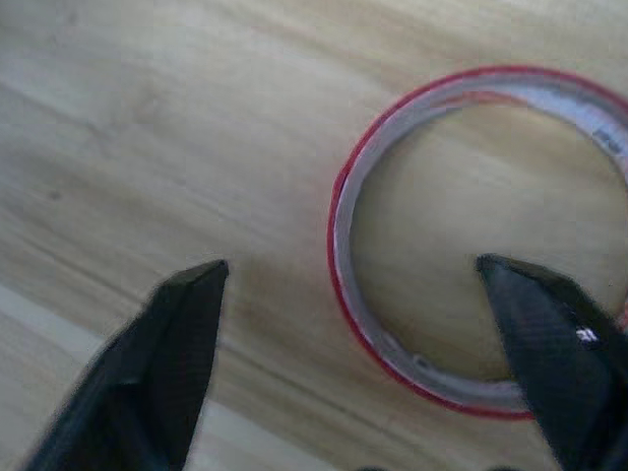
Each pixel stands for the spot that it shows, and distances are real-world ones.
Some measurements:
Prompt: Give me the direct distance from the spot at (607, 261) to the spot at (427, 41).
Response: 0.076 metres

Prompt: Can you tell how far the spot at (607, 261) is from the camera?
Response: 0.104 metres

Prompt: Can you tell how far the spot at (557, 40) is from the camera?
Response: 0.106 metres

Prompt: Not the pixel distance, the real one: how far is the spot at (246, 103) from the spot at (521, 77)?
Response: 0.076 metres

